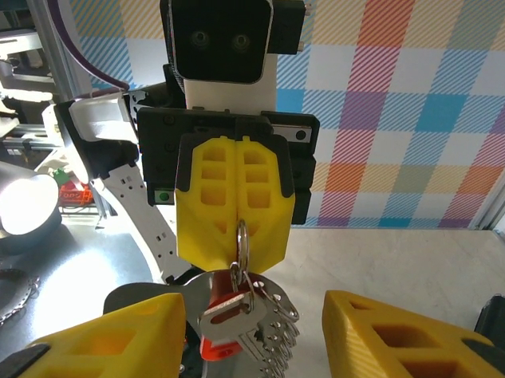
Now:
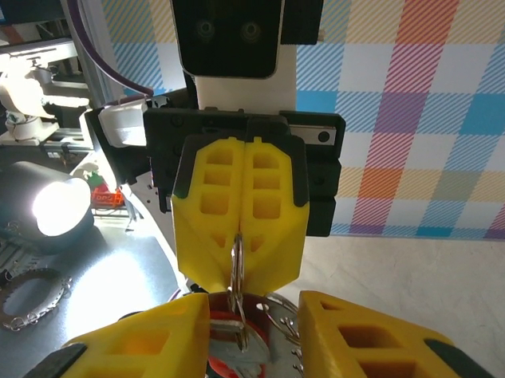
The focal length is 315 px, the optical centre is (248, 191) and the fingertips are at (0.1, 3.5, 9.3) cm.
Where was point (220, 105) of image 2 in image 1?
[207, 105]
